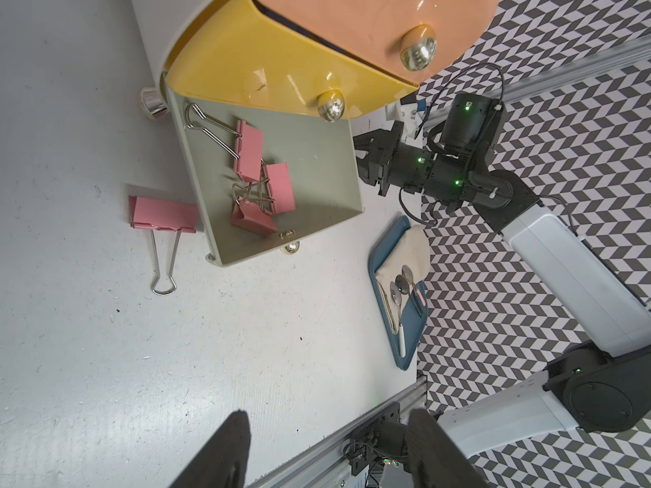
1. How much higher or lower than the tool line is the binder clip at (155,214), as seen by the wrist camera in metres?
Up: 0.014 metres
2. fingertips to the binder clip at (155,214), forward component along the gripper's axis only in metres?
0.169 metres
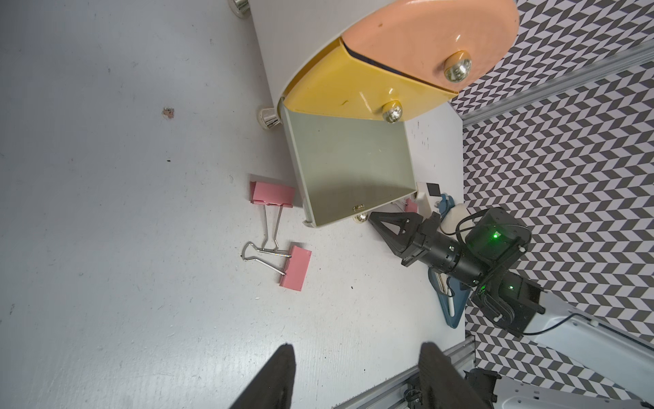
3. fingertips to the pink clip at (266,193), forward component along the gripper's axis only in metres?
0.203 metres
